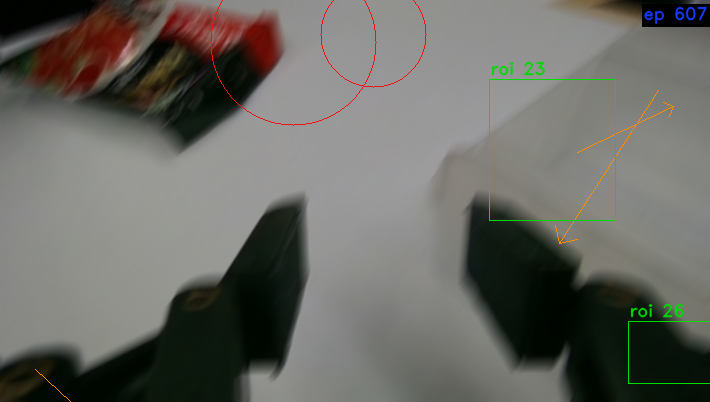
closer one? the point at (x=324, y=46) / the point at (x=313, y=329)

the point at (x=313, y=329)

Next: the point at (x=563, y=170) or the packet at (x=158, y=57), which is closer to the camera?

the point at (x=563, y=170)

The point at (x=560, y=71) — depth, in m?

0.289 meters

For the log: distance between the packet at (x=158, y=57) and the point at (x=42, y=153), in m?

0.117 meters

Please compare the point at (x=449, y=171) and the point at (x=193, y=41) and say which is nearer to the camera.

the point at (x=449, y=171)

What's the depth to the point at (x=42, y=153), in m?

0.276 meters

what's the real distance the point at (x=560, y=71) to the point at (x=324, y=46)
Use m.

0.207 meters

